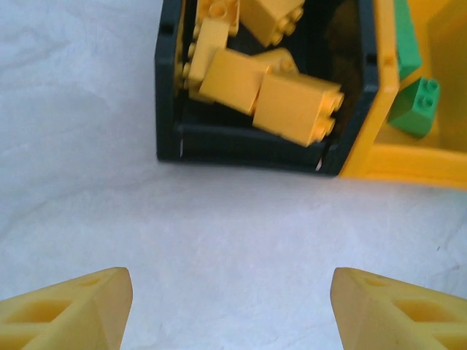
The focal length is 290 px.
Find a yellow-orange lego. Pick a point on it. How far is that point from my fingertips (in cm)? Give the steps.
Where the fingertips would meet: at (231, 284), depth ~ 9.3 cm
Yellow-orange lego: at (234, 76), depth ~ 18.0 cm
Forward = object depth - fingertip depth = 18.0 - 9.3 = 8.7 cm
Right of the fingertips ~ 0.3 cm
Down from the fingertips ~ -9.8 cm
Distance = sqrt(forward**2 + right**2 + down**2) = sqrt(8.7**2 + 0.3**2 + (-9.8)**2) = 13.1 cm
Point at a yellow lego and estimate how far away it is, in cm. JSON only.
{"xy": [271, 20], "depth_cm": 21.3}
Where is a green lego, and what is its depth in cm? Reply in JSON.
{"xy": [412, 112], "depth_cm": 21.5}
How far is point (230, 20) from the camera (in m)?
0.213
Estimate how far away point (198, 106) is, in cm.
21.6
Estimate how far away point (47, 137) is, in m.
0.200
